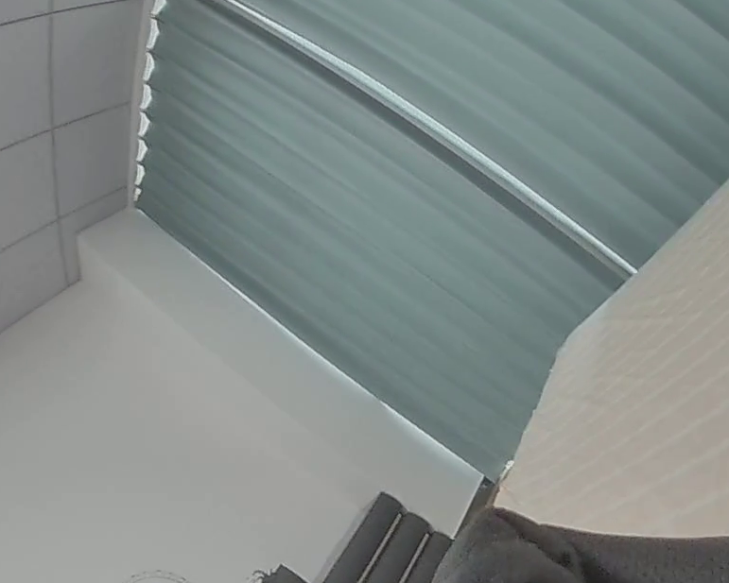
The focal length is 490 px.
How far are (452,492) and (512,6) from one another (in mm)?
2415

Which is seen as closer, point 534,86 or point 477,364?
point 534,86

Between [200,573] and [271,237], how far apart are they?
5.888ft

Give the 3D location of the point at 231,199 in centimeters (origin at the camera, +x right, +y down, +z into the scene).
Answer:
(-73.9, -50.8, 270.0)

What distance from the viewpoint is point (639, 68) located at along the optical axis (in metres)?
1.38

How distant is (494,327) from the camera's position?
2201 mm

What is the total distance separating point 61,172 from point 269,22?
4.719 ft

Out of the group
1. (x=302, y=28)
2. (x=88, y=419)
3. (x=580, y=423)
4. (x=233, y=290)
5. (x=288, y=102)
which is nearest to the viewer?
(x=580, y=423)

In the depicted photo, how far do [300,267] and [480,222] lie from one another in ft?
3.59

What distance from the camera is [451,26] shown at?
165.6 cm

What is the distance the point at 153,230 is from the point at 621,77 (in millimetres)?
2811

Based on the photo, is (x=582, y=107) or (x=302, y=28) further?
(x=302, y=28)

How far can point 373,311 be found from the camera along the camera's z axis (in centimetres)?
254.9

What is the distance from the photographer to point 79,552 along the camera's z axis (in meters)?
2.12

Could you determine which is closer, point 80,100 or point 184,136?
point 80,100

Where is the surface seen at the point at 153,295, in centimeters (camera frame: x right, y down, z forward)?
(-125.6, 0.8, 284.8)

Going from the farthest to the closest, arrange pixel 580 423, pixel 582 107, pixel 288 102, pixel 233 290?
pixel 233 290, pixel 288 102, pixel 582 107, pixel 580 423

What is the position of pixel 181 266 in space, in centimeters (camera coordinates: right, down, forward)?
(-115.1, -16.3, 303.5)

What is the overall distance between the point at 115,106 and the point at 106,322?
4.256ft

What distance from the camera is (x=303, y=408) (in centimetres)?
268.9

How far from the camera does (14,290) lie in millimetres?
2679

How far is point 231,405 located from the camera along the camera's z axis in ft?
9.32

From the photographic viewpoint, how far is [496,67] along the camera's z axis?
64.79 inches
